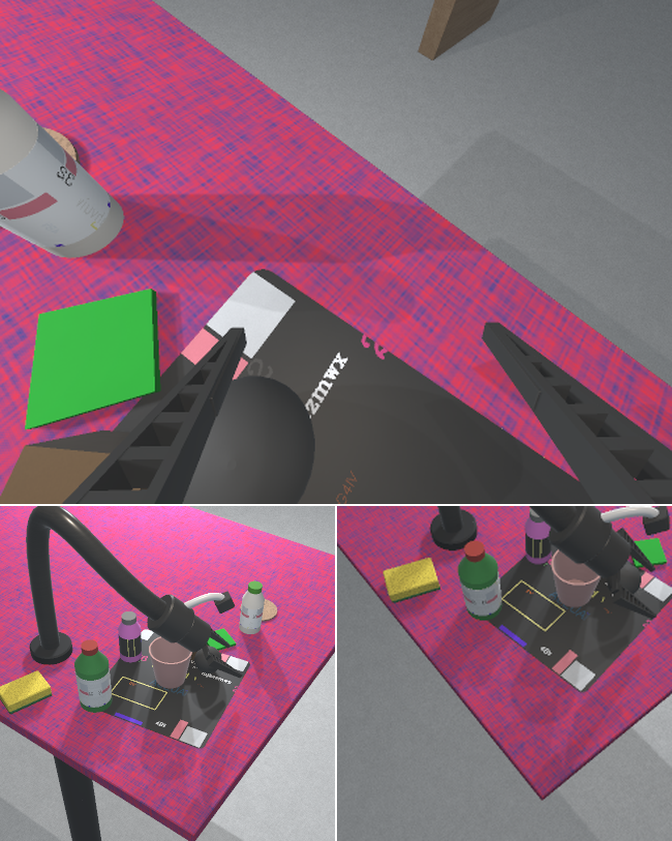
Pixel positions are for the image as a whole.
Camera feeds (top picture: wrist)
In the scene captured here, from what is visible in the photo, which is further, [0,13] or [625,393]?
[0,13]

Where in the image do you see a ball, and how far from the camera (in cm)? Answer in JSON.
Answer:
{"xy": [256, 447], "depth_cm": 10.0}

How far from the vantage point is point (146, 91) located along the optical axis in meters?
0.247

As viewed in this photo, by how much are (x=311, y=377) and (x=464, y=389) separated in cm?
8.8

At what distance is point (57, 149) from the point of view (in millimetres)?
143

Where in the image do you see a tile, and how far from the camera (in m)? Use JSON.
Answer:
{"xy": [94, 357], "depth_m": 0.151}

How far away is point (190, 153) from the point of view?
0.223 metres

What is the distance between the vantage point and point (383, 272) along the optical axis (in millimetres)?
194

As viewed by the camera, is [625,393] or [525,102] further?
[525,102]

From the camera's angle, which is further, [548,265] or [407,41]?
[407,41]

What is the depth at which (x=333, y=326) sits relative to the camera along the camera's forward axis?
0.175 m

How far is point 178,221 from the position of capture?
19.7cm

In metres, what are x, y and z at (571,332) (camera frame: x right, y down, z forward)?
(0.154, 0.053, 0.188)

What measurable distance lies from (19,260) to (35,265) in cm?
1.1

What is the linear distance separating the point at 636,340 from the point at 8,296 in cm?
171.0

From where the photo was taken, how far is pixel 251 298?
178 millimetres

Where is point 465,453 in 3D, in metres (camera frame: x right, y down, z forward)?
(0.069, 0.107, 0.153)

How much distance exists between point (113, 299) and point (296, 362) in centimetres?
11.1

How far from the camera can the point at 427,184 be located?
1379 mm
